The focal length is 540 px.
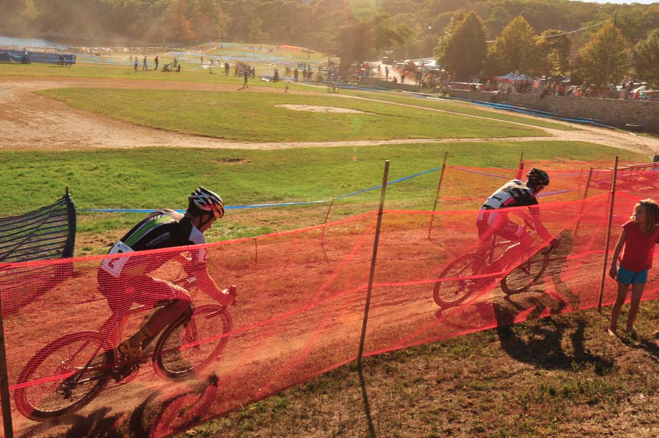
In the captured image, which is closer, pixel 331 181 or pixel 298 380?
pixel 298 380

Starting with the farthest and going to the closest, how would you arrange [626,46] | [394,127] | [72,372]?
[626,46] > [394,127] > [72,372]

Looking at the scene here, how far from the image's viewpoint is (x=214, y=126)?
26645 mm

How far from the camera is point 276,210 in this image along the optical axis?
13.8 m

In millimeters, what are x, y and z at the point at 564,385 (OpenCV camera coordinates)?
(2633, 1859, 6040)

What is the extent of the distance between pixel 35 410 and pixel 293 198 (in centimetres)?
1057

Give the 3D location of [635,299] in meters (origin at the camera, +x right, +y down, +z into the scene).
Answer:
(4.14, 1.08, 7.27)

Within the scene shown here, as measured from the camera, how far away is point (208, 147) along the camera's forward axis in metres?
21.8

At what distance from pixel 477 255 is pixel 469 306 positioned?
2.48 ft

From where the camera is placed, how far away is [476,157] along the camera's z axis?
23.3 meters

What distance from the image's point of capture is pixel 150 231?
551 centimetres

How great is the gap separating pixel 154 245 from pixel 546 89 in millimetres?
48564

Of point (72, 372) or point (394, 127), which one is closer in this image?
point (72, 372)

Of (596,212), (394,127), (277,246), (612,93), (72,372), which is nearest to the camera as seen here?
(72,372)

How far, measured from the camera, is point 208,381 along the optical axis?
589cm

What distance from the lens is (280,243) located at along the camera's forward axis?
30.1ft

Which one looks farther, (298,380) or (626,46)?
(626,46)

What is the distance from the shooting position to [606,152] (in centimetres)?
2673

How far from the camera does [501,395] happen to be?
590cm

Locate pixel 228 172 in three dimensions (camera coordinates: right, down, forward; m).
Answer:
(-3.27, -1.51, 17.75)

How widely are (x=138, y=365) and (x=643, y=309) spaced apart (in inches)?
290

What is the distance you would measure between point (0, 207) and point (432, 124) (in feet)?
83.7

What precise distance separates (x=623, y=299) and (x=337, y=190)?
10.1 m
